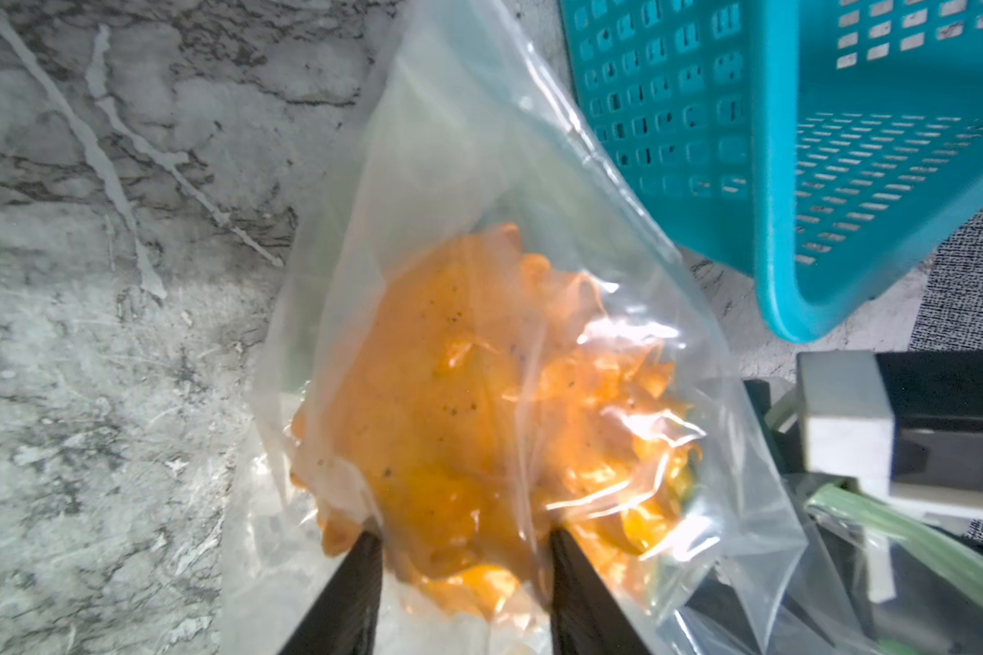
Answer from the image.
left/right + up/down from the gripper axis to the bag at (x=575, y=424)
Right 2.8 cm / up 2.7 cm
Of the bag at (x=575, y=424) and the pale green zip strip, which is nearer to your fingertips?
The bag
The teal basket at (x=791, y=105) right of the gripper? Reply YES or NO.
YES
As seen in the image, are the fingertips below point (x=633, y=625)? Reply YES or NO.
NO
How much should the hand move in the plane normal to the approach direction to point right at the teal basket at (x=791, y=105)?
Right 8.2 cm / up 9.1 cm
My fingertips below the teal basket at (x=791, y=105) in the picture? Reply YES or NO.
YES
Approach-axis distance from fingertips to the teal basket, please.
4.6 cm
